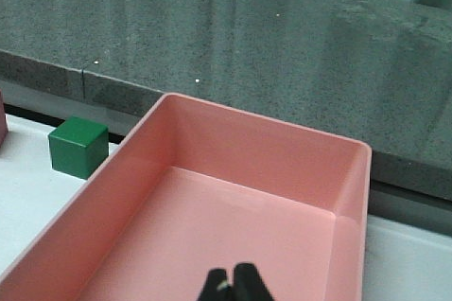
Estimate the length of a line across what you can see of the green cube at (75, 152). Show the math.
Physical size ~ 6.7 cm
Edges: (70, 173), (85, 119)
Apparent size = sqrt((85 - 70)**2 + (173 - 119)**2) = 56 px
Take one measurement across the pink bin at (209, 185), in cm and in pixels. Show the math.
Physical size ~ 25.1 cm
Edges: (30, 244), (362, 266)
Apparent size = sqrt((362 - 30)**2 + (266 - 244)**2) = 333 px
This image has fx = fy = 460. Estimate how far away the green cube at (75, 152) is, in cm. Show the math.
Depth = focal length * physical size / apparent size = 460 * 6.7 / 56 = 55.0 cm
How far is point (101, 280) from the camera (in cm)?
43.4
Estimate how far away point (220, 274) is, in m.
0.110
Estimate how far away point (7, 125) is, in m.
0.613
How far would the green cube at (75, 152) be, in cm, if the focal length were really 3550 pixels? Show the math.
Depth = focal length * physical size / apparent size = 3550 * 6.7 / 56 = 424.7 cm
